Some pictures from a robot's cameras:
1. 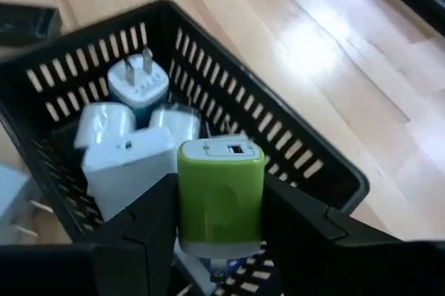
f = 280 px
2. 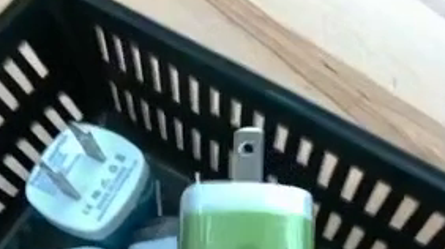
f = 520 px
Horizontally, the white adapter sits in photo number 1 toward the left.
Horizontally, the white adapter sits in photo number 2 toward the left.
